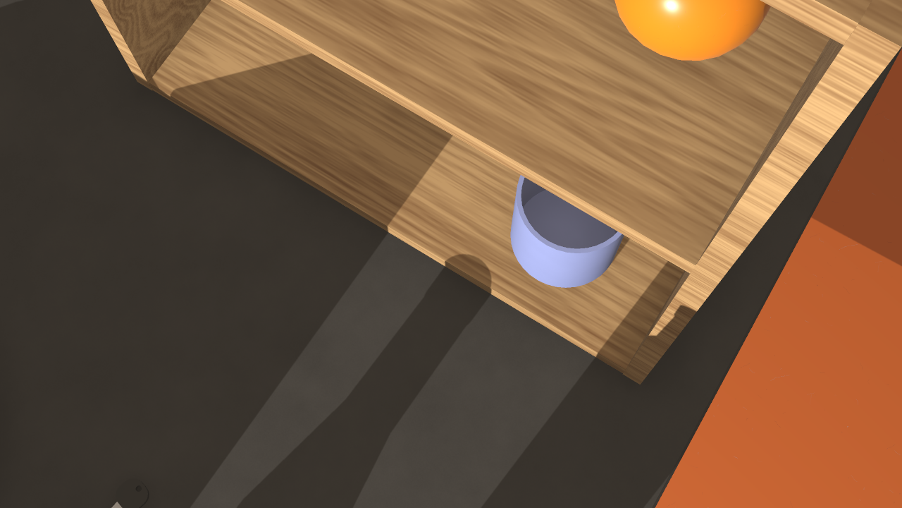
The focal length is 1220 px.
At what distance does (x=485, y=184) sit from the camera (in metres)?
0.858

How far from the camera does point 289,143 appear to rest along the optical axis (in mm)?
867

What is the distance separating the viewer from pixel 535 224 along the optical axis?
0.845m

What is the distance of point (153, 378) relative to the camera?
2.729ft

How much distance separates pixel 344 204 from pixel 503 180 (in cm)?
11.3

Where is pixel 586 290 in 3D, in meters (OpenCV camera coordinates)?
(0.093, 0.025, 0.836)

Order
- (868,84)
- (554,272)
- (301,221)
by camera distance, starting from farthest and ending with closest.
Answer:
(301,221) → (554,272) → (868,84)

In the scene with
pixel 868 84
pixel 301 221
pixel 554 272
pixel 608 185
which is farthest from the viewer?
pixel 301 221

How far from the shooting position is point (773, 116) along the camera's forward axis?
1.995 feet

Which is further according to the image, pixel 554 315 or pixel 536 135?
pixel 554 315

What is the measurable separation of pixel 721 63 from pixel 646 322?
25.6 centimetres

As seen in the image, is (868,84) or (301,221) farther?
(301,221)

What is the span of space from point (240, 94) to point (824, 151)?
1.384 feet

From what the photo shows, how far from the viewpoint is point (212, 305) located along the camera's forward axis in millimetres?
847

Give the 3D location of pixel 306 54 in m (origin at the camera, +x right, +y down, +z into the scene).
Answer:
(-0.105, -0.144, 0.887)

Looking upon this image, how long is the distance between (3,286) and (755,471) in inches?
46.14

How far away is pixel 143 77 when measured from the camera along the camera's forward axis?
87.6 centimetres

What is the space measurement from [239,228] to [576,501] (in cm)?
29.9

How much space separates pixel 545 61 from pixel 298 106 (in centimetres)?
30.2

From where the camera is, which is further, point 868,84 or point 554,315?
point 554,315

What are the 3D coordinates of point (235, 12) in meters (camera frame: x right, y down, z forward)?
(-0.158, -0.177, 0.897)

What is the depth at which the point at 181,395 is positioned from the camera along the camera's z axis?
2.718 ft

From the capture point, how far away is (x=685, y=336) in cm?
84.0
